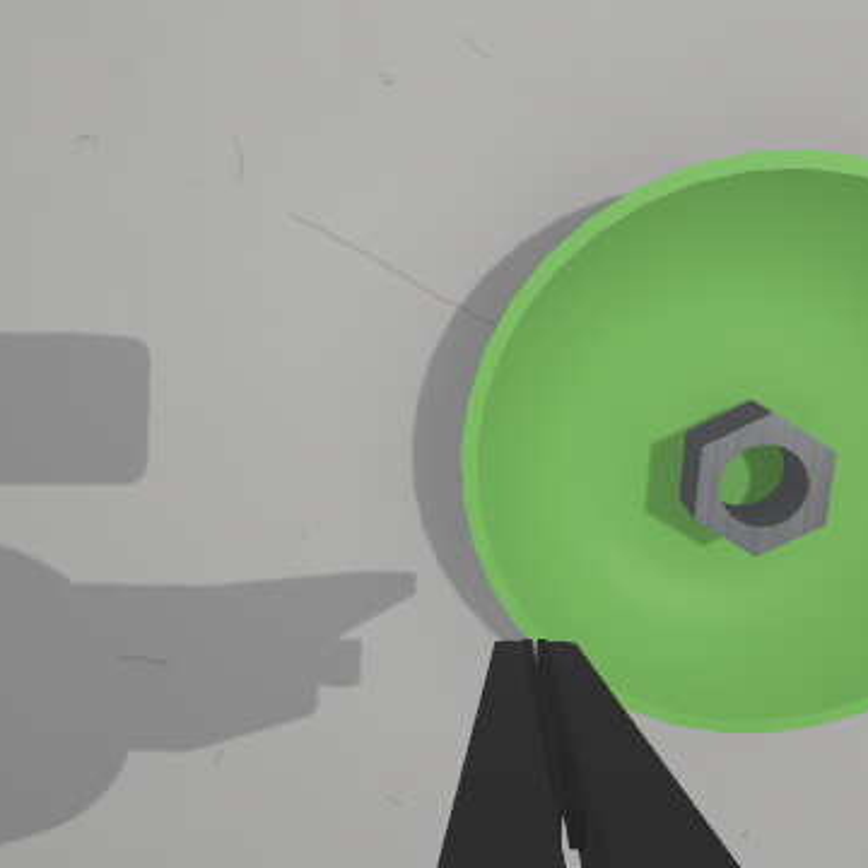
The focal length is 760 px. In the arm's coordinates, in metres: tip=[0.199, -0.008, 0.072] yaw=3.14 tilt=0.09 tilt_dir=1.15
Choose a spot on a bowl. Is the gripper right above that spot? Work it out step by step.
Bowl: pixel (823, 343)
Where the gripper would land: (526, 555)
Offset right in the image ≈ 0.059 m
Offset up in the image ≈ 0.043 m
Image right, in the arm's axes = (cos(yaw), sin(yaw)) = (cos(3.14), sin(3.14)) = (-1.000, 0.002)
Image up, in the arm's axes = (-sin(yaw), cos(yaw)) = (-0.002, -1.000)
Move = offset right × image right + offset up × image up = 0.059 × (-1.000, 0.002) + 0.043 × (-0.002, -1.000) = (-0.059, -0.043) m
New position = tip + move = (0.199, -0.008) + (-0.059, -0.043) = (0.140, -0.051) m
Distance to move = √((-0.059)² + (-0.043)²) = 0.073 m
Lined up (within 0.02 m)? 0.073 ≥ 0.02, so no
